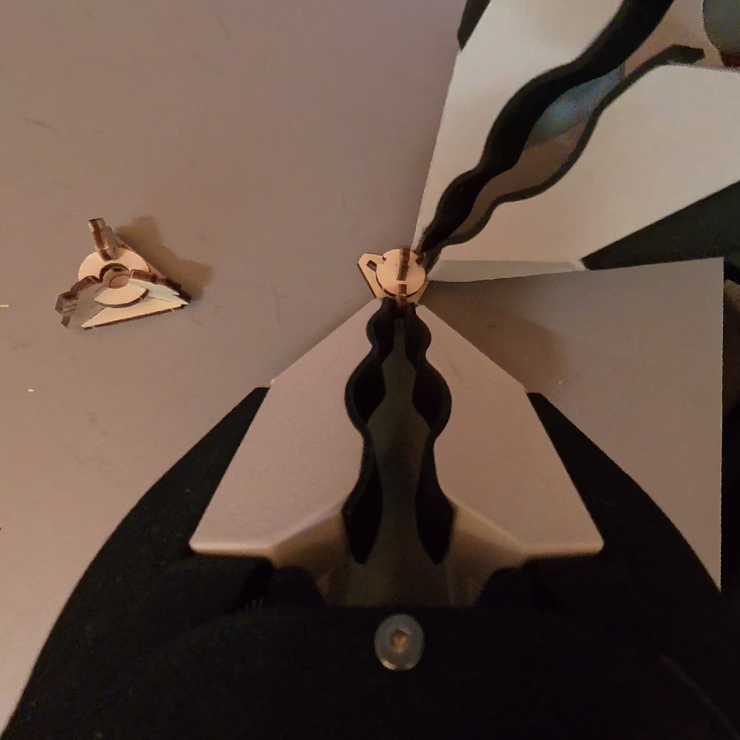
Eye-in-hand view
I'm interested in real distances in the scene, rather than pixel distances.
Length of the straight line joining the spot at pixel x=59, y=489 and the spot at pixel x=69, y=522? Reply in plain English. It's about 0.9 centimeters.
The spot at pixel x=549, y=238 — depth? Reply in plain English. Roughly 9.6 centimeters from the viewpoint.
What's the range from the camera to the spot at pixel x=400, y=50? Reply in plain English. Somewhere near 18.0 centimeters.
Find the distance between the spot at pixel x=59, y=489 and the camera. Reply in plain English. I'd say 12.3 centimeters.
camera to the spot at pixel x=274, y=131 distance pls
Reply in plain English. The camera is 15.8 centimeters from the spot at pixel x=274, y=131.
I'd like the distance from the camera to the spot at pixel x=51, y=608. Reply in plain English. 11.8 centimeters.
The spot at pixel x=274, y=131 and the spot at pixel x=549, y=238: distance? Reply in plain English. Approximately 11.6 centimeters.
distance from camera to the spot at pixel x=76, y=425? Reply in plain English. Looks like 12.7 centimeters.
